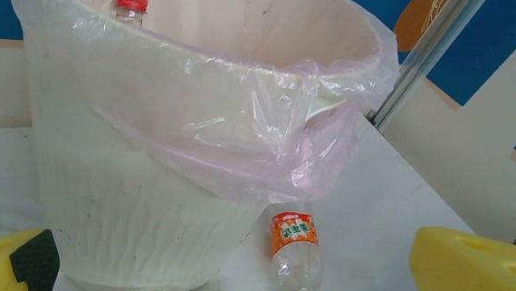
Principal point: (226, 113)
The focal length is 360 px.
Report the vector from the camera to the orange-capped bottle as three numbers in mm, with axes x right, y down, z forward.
(75, 160, 392)
